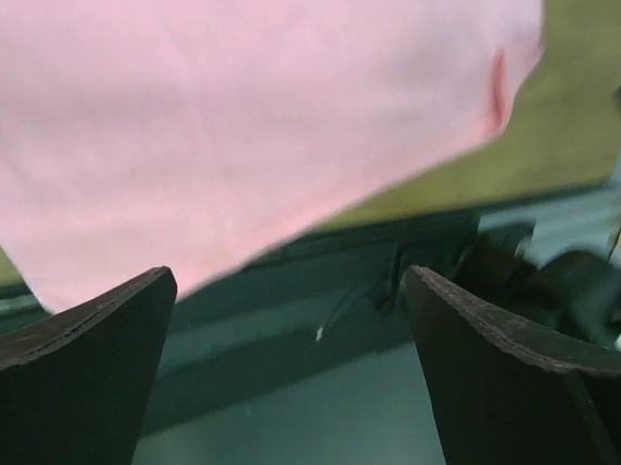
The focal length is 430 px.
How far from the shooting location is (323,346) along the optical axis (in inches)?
15.43

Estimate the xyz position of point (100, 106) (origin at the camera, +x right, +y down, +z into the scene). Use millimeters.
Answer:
(-118, -71, 236)

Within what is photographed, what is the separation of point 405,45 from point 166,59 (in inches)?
7.15

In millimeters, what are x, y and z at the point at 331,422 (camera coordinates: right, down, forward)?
(22, 195, 436)

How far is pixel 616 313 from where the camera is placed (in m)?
0.345

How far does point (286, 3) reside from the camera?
10.65 inches

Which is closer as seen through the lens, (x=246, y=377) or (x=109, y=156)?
(x=109, y=156)

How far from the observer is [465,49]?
36.0 centimetres

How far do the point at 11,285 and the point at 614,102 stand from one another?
0.624 metres

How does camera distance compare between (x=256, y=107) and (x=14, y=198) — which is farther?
(x=256, y=107)

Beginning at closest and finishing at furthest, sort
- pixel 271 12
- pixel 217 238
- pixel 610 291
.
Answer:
pixel 271 12, pixel 217 238, pixel 610 291

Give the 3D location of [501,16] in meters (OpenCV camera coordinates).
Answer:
(0.166, -0.188, 0.369)

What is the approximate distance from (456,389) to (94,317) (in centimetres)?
8.9

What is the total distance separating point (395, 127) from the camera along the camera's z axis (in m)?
0.349

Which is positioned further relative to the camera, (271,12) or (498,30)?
(498,30)

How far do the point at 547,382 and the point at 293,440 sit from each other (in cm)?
39.6

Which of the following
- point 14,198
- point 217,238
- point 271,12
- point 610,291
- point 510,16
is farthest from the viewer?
point 510,16

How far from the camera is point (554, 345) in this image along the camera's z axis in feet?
0.264

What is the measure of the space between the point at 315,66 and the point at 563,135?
0.332 m

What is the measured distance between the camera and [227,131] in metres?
0.279

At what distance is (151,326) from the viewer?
13.0 cm

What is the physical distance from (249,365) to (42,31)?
0.269 meters

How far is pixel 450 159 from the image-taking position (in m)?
0.396
